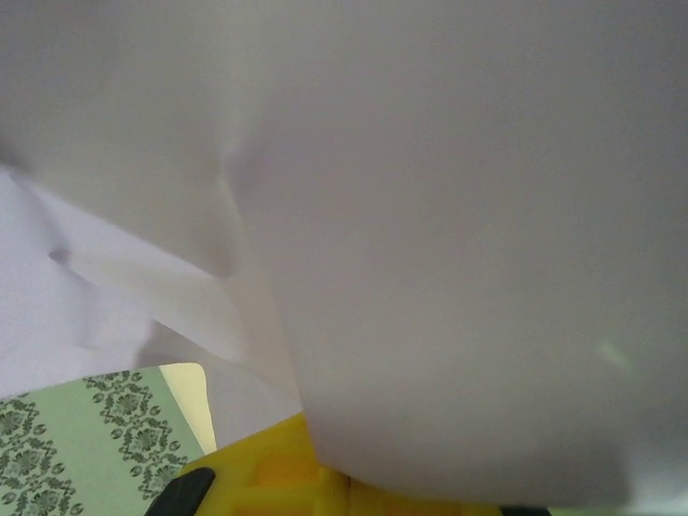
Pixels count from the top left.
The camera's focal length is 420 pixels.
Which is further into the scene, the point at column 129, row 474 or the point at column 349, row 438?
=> point at column 129, row 474
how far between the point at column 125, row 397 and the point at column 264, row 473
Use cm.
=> 65.9
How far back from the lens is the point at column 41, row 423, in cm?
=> 58.0
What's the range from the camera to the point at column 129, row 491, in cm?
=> 57.0
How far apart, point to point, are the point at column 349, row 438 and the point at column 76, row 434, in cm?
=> 66.8
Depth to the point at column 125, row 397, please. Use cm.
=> 62.3
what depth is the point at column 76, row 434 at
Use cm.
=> 58.4
